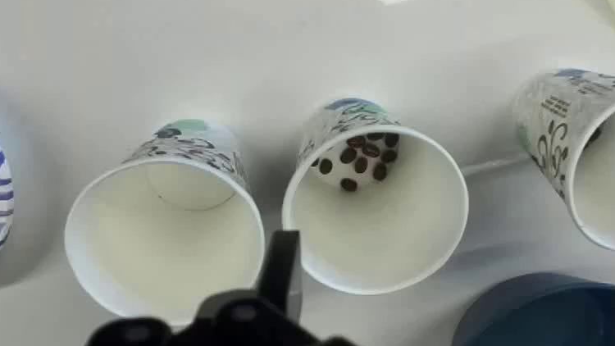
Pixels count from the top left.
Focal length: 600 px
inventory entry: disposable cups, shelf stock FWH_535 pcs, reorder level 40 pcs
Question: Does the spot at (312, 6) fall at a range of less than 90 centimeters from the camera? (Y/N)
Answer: Y

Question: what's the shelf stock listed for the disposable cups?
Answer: FWH_535 pcs

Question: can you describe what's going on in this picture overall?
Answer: three patterned disposable cups lie on a pale surface, with their open ends facing the camera. the middle one has some small dark brown beans or bean-like bits inside, and the left one looks empty. a dark blue container is partly visible at the bottom right, and black gripper parts show at the bottom.

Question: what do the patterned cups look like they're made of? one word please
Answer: paper

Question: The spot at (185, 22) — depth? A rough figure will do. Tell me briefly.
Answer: Close to 36 centimeters.

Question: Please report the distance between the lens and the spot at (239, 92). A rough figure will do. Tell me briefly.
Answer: I'd say 37 centimeters.

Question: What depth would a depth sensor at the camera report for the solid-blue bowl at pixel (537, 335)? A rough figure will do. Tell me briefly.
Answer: It's 46 centimeters away.

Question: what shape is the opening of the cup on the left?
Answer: it's round.

